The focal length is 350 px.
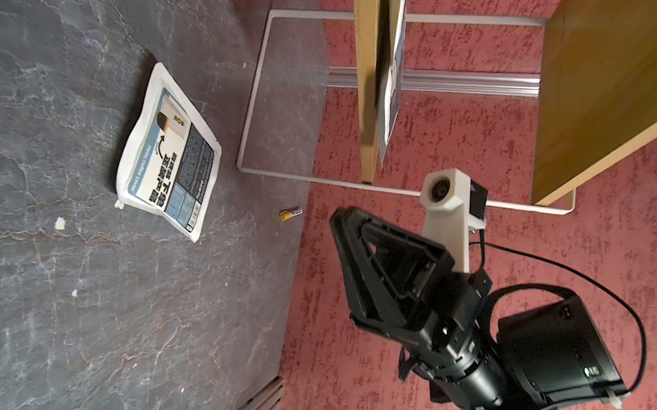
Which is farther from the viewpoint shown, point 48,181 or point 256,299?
point 256,299

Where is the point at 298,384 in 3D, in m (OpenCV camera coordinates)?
(-0.074, 0.404, 0.809)

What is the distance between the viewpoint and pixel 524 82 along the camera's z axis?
2.921 ft

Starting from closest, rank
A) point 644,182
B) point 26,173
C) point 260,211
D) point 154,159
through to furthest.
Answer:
1. point 26,173
2. point 154,159
3. point 260,211
4. point 644,182

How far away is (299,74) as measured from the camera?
650mm

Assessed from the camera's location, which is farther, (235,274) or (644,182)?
(644,182)

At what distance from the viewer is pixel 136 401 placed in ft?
0.891

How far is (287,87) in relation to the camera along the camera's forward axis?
0.590 meters

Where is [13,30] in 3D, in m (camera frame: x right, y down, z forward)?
(-0.149, -0.077, 0.159)

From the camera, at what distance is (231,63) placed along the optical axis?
0.386 meters

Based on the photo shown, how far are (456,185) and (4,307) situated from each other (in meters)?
0.311

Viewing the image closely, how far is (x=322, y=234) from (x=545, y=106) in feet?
1.852

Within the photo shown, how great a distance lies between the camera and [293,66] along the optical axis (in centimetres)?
60.9

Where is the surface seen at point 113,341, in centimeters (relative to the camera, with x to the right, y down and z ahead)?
(-16.0, 9.5, 24.0)

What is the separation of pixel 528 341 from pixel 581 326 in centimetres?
3.4

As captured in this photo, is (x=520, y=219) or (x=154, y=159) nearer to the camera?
(x=154, y=159)

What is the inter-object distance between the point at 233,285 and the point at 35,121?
0.316 metres

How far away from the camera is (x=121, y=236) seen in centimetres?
24.0

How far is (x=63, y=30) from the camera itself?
0.609 feet

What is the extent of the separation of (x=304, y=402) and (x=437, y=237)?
2.164ft

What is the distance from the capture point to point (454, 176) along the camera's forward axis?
309 millimetres

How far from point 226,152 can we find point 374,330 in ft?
0.797

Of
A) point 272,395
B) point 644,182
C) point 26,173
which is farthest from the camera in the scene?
point 644,182
